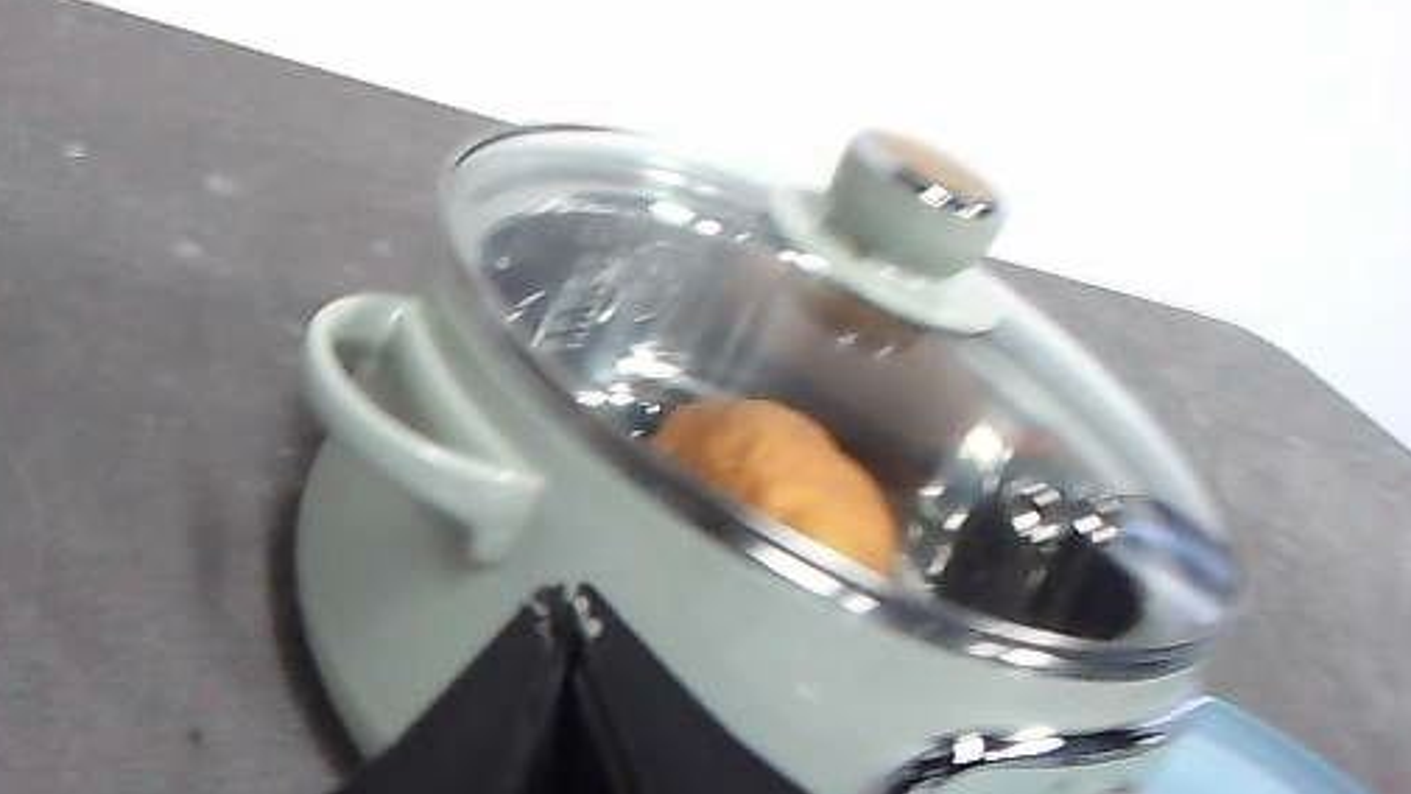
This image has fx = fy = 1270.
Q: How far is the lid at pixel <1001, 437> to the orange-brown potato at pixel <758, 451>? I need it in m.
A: Around 0.105 m
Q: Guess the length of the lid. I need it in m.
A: Around 0.235 m
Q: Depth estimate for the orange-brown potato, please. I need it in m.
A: Around 0.362 m
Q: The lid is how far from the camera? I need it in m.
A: Around 0.419 m
